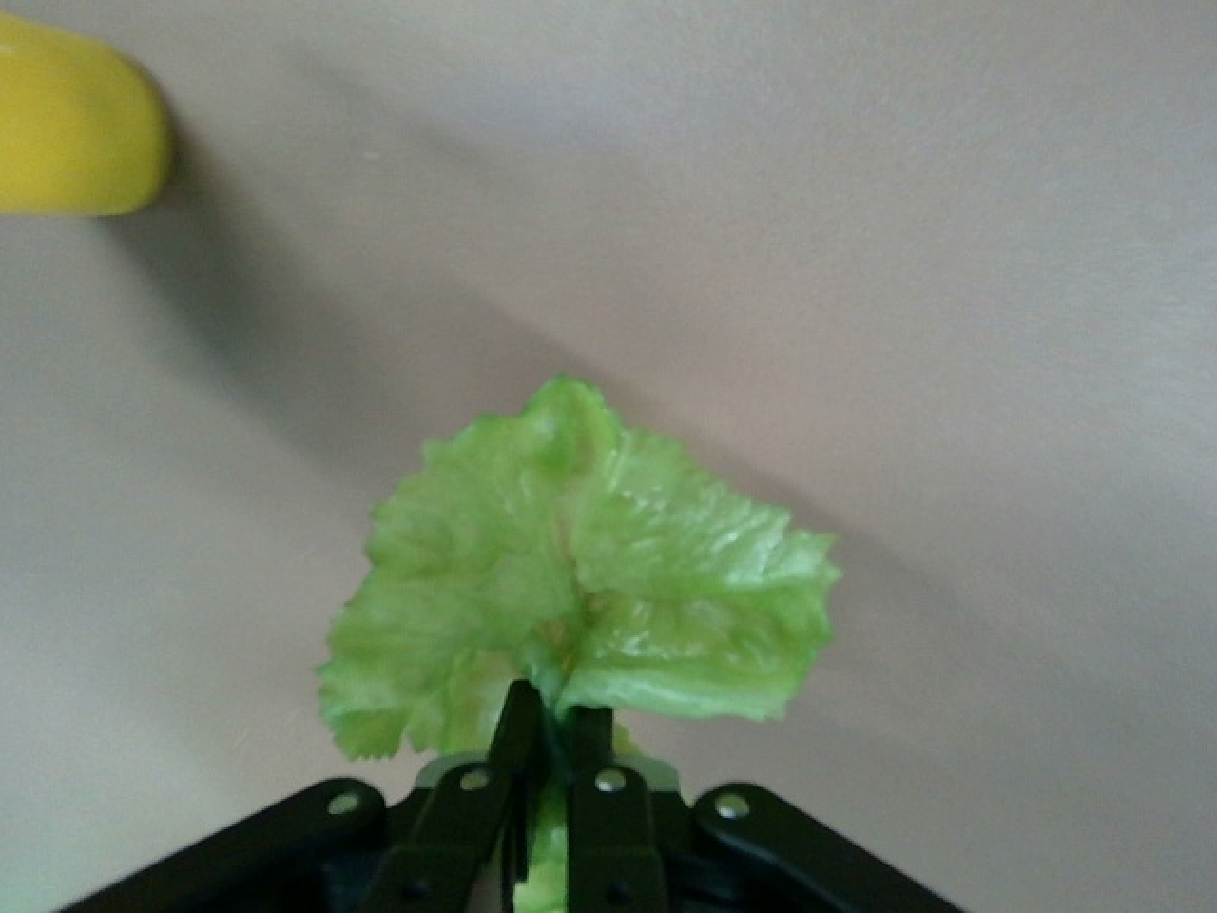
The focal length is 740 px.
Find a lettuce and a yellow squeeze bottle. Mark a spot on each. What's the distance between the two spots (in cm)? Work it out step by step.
Lettuce: at (560, 550), depth ≈ 15.1 cm
Yellow squeeze bottle: at (86, 137), depth ≈ 18.8 cm
Gap across the image ≈ 16.1 cm
Depth gap = 18.8 − 15.1 = 3.7 cm
Distance = √(gap across the image² + depth gap²) = √(16.1² + 3.7²) = 16.5 cm
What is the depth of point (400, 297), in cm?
20.7
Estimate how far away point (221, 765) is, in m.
0.285
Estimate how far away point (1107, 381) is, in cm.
17.1
